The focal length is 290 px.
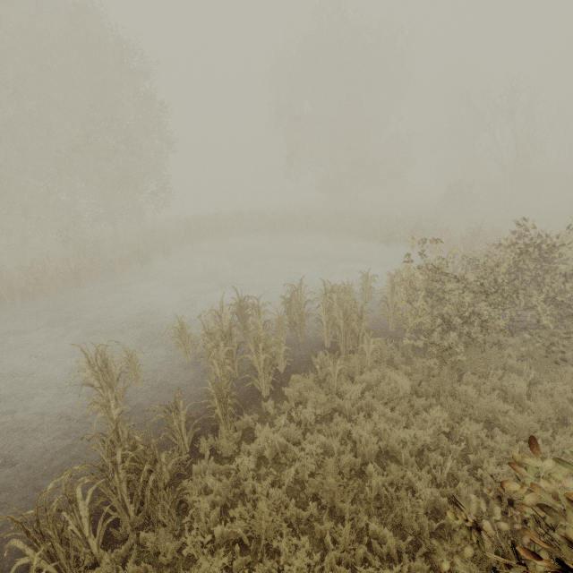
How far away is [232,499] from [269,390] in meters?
2.50

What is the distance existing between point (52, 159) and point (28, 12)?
820 centimetres

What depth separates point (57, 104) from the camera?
702 inches

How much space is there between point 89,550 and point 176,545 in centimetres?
119

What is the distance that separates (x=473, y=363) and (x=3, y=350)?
15188 millimetres

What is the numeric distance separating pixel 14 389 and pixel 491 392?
1264 centimetres

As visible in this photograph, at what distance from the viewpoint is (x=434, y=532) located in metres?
4.33

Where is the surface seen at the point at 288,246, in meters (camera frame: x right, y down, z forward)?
(0.16, -2.92, 21.02)

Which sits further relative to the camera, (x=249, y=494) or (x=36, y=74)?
(x=36, y=74)

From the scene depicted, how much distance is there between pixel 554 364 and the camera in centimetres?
669

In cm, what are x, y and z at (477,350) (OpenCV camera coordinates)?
(531, 178, 796)

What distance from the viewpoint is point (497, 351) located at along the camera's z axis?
7.18 metres

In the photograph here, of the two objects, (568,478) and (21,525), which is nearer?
(568,478)

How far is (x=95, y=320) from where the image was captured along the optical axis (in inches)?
463

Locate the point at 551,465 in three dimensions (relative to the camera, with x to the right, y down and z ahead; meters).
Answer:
(2.05, 1.38, 2.22)

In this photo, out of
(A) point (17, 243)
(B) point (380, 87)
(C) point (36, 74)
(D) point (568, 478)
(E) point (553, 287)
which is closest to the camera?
(D) point (568, 478)

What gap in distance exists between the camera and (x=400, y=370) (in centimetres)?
756

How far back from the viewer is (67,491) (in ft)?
12.4

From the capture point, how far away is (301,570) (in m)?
3.74

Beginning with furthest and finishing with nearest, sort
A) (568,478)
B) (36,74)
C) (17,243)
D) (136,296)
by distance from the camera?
1. (17,243)
2. (36,74)
3. (136,296)
4. (568,478)

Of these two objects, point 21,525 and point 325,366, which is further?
point 325,366

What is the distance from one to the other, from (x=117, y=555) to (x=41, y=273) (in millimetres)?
14161

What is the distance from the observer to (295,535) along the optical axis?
4398mm
